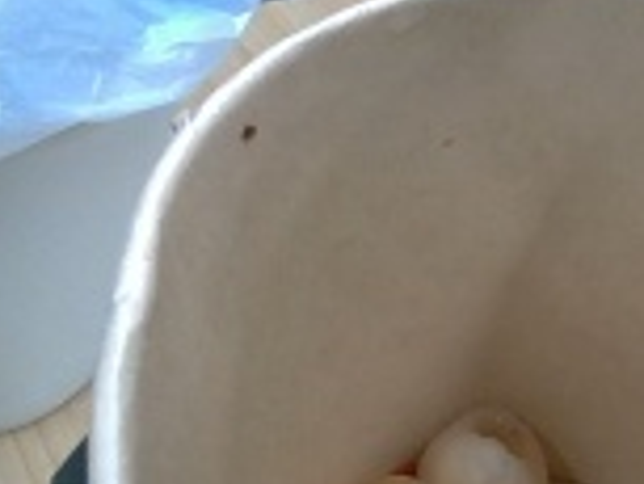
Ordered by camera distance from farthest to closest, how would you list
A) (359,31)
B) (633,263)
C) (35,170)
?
(35,170), (633,263), (359,31)

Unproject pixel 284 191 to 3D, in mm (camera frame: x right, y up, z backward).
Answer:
(-3, 5, -94)

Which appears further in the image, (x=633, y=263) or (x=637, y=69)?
(x=633, y=263)

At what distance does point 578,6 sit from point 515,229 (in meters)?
0.037

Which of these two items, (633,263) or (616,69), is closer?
(616,69)

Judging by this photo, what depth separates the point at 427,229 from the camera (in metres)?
0.116

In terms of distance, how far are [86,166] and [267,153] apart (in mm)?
270

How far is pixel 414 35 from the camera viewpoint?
0.093 meters

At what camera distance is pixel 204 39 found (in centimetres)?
32.0

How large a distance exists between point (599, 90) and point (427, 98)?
0.019 meters

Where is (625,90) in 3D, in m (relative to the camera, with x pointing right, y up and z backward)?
(0.032, 0.016, -0.095)

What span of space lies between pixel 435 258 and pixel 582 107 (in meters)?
0.031

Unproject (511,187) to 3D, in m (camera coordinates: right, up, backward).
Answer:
(0.024, 0.007, -0.114)

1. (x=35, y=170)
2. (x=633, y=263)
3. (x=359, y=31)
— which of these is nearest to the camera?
(x=359, y=31)

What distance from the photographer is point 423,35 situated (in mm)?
93

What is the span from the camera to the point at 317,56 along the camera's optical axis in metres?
0.089

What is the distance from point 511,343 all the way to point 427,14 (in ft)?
0.222

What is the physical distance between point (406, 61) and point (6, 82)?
182 millimetres

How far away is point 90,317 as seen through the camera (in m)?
0.397

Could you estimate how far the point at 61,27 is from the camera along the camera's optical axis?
266 millimetres

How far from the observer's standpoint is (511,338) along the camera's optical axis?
0.143 m

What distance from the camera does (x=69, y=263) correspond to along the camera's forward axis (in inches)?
14.46
